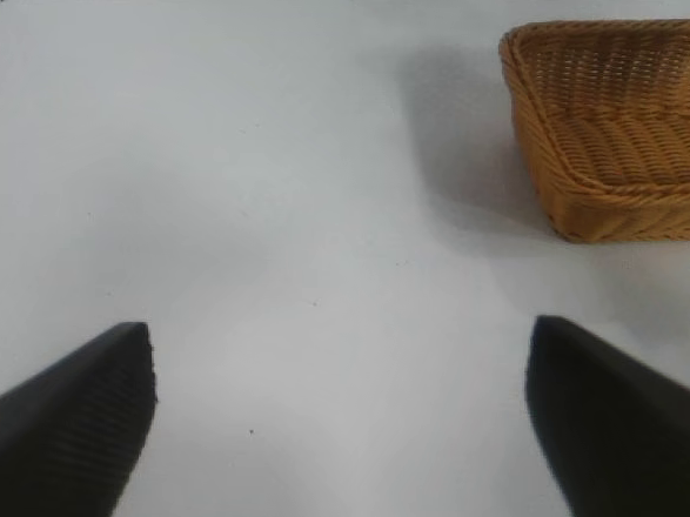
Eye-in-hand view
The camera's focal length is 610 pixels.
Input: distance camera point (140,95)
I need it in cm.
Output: 55.3 cm
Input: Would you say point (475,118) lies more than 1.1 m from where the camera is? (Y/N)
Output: N
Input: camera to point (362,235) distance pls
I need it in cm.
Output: 45.4 cm
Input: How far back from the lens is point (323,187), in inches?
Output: 19.1 in
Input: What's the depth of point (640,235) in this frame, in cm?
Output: 42.3 cm
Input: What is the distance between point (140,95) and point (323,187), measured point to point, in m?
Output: 0.205 m
